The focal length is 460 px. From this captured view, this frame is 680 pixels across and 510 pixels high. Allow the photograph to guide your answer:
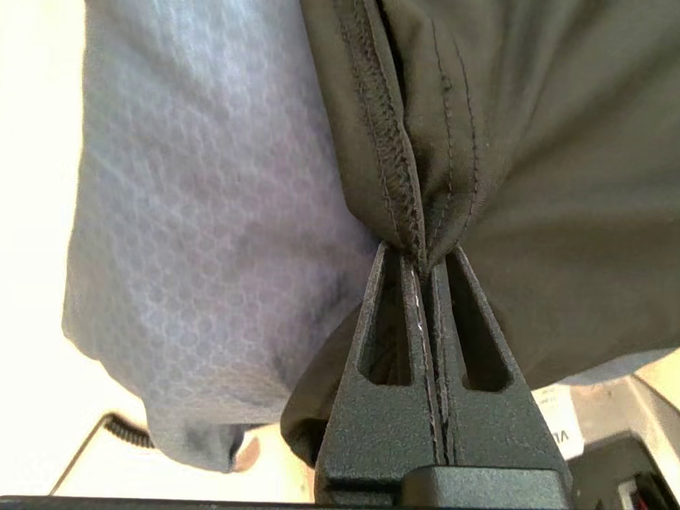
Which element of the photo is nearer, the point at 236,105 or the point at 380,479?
the point at 380,479

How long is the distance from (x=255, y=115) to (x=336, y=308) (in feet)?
0.27

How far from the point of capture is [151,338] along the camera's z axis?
19.3 cm

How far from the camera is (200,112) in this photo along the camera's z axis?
0.611 ft

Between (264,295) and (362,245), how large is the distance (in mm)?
44

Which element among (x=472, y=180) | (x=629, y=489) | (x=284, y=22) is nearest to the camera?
(x=472, y=180)

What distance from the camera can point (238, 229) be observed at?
0.606 ft

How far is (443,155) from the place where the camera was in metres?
0.12

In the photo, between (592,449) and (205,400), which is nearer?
(205,400)

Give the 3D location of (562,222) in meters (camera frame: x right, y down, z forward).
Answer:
(0.088, -0.013, 0.176)

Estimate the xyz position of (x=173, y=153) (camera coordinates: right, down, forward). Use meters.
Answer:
(-0.065, -0.040, 0.187)

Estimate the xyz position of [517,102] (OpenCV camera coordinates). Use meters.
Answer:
(0.068, -0.059, 0.173)

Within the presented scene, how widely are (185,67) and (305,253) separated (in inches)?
3.45

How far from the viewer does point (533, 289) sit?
182 millimetres

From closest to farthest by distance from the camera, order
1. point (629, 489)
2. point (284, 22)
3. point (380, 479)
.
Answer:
point (380, 479) → point (284, 22) → point (629, 489)

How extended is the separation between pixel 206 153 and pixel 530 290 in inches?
5.51

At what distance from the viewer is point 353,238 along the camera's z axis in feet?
0.61

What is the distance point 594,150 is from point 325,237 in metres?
0.12

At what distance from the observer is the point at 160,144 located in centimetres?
18.9

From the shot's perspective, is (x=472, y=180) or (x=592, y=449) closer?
(x=472, y=180)

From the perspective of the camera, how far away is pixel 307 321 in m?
0.19

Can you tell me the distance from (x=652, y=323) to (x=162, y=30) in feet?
0.82

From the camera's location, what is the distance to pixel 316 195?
0.601 ft
